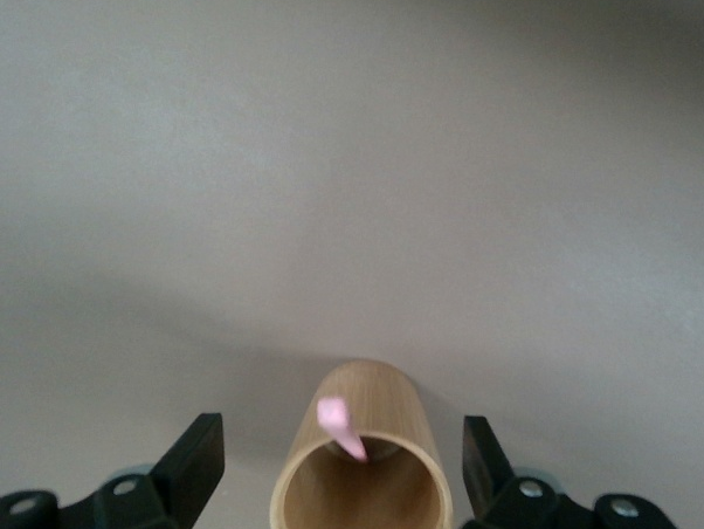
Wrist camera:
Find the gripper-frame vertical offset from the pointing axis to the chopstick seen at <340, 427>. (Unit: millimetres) Shift 21mm down.
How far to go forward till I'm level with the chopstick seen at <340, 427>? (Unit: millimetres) 43mm or so.
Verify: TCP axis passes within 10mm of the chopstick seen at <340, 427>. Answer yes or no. no
